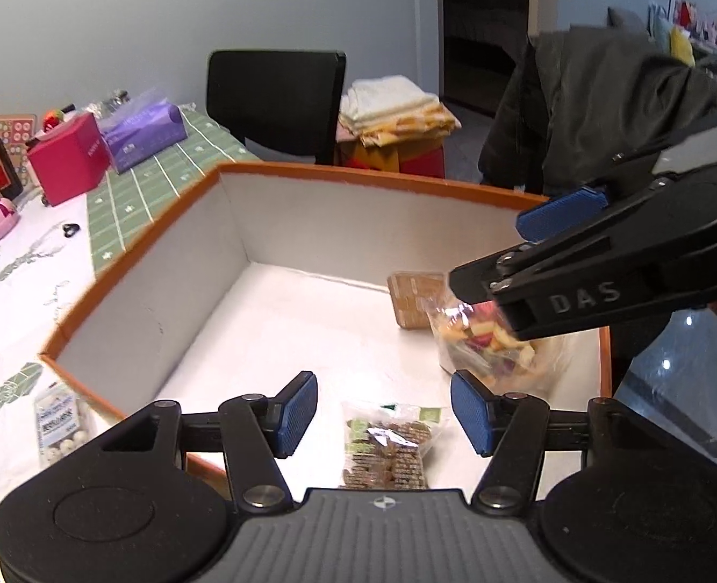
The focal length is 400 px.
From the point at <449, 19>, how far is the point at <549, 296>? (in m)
about 3.30 m
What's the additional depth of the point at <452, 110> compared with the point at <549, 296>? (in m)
about 2.35 m
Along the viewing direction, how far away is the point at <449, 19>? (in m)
about 2.56 m
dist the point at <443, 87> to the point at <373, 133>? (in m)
about 2.21 m
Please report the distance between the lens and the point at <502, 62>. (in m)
about 2.67 m
